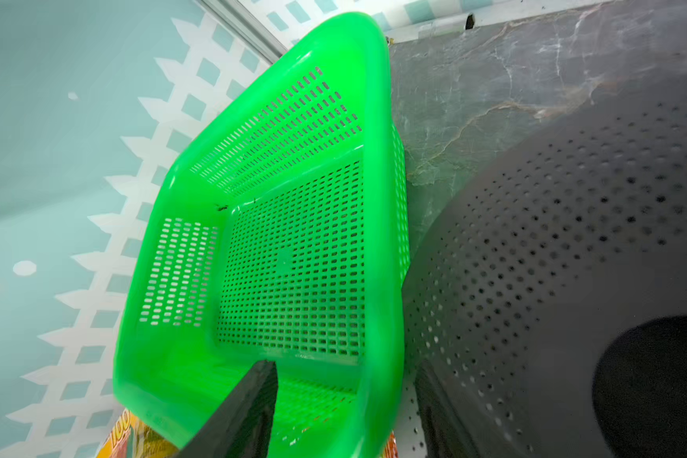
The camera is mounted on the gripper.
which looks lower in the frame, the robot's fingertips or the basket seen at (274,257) The robot's fingertips
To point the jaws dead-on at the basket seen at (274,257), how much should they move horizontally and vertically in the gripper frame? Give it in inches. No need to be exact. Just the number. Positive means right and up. (-4, -3)
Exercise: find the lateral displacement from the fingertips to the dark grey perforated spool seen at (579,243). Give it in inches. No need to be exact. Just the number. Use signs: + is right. 3
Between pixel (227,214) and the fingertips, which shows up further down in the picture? The fingertips
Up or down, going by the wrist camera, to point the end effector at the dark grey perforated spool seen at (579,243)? up
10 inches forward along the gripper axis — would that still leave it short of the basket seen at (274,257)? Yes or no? No
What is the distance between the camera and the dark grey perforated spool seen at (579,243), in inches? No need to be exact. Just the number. 4
